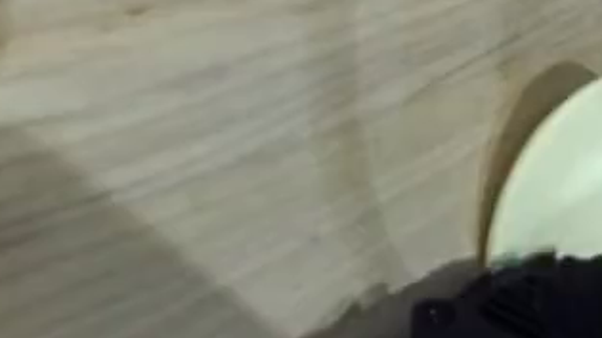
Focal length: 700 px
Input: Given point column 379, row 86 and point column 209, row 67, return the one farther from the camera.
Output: point column 379, row 86
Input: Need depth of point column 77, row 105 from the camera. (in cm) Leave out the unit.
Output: 11.4
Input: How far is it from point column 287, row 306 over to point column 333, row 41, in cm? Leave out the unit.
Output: 5.6
